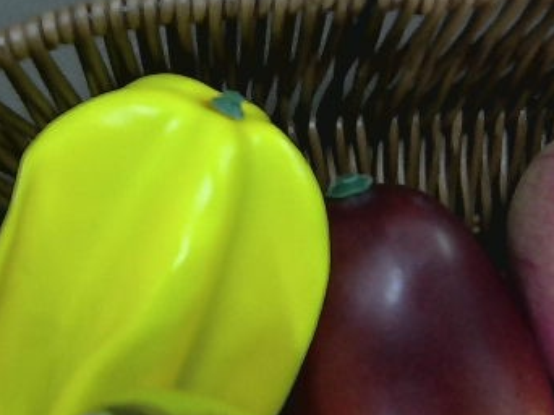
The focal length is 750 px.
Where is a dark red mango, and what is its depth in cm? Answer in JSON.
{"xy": [421, 410], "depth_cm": 14.3}
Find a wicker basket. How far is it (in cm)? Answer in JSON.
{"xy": [421, 78], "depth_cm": 18.0}
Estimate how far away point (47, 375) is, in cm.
13.4
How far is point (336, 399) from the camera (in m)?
0.146
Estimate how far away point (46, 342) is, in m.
0.135
